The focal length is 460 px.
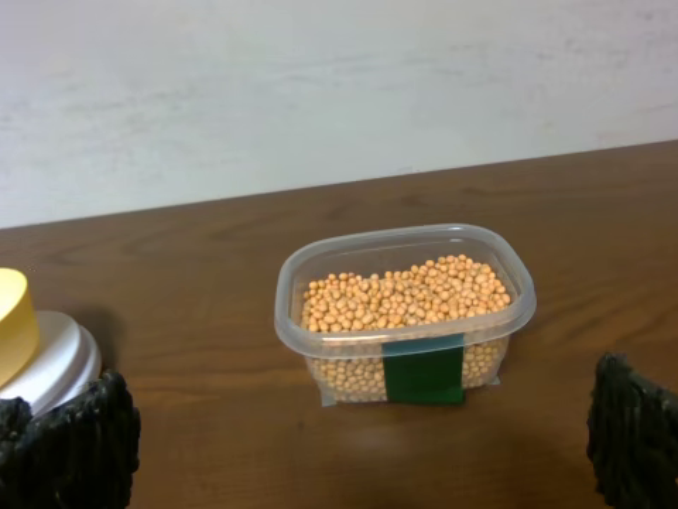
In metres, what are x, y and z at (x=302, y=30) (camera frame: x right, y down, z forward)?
(-0.041, -0.256, 0.523)

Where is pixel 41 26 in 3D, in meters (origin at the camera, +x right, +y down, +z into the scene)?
(-0.326, -0.250, 0.506)

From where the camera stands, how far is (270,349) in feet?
1.172

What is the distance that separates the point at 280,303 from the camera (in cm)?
28.6

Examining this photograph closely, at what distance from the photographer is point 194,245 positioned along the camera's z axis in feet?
1.715

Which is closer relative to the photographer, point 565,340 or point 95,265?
point 565,340

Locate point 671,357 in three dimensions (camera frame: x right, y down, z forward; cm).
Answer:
(22.1, 6.8, 29.6)

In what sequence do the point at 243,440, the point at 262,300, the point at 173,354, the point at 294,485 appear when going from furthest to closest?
1. the point at 262,300
2. the point at 173,354
3. the point at 243,440
4. the point at 294,485

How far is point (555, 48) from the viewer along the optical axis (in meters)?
0.546

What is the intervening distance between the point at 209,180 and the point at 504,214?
1.225 feet

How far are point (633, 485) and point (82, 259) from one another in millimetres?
567

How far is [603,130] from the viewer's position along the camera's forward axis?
0.601 meters

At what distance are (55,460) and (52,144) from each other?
61.5 centimetres

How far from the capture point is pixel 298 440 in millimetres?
283

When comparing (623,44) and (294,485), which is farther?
(623,44)

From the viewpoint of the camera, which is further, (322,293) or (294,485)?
(322,293)

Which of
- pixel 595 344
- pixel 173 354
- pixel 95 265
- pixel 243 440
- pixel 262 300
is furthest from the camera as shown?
pixel 95 265

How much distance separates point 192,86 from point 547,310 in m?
0.458

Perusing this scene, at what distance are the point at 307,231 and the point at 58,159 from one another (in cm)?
33.8

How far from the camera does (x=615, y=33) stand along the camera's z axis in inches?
21.25

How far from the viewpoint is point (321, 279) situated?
339mm

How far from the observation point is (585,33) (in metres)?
0.538

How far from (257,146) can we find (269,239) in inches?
5.83
